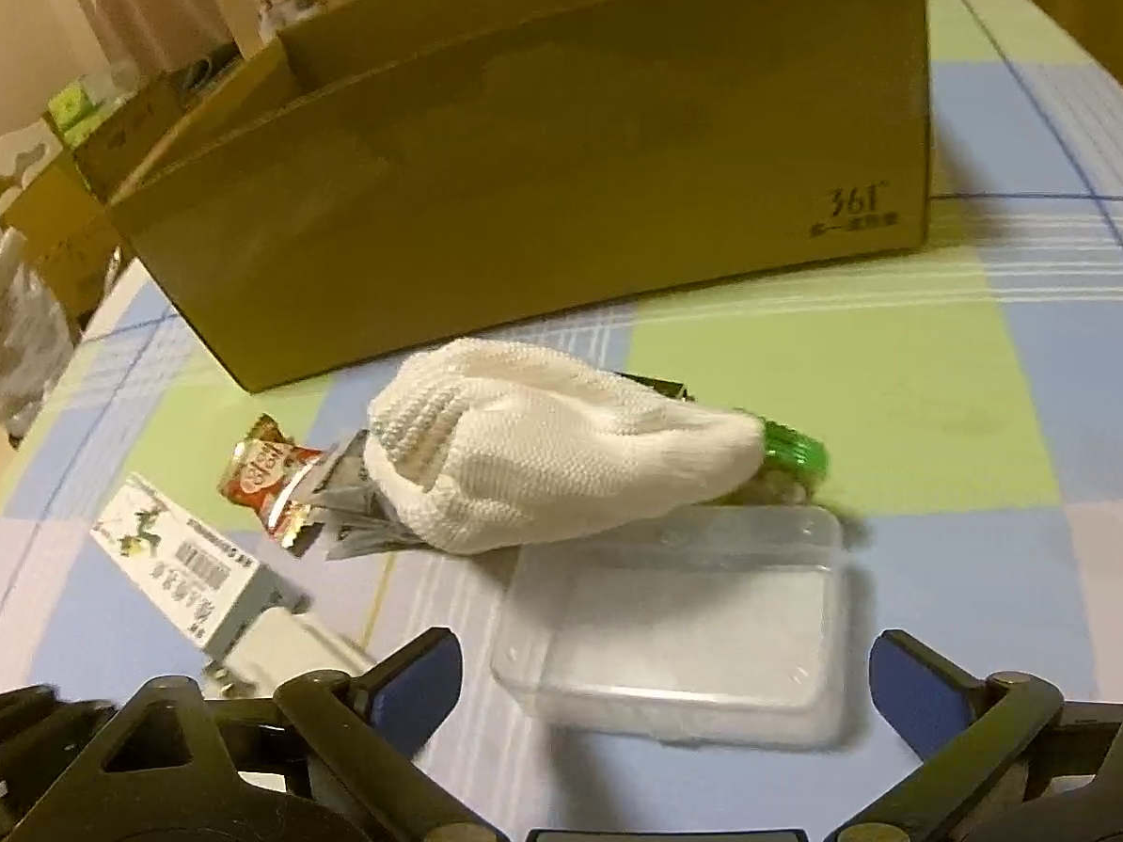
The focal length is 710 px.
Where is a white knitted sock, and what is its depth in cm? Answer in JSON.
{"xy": [492, 444], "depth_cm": 15.5}
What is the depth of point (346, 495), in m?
0.23
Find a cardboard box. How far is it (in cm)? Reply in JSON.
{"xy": [686, 92], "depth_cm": 21.6}
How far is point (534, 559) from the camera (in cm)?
22.1
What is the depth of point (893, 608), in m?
0.19
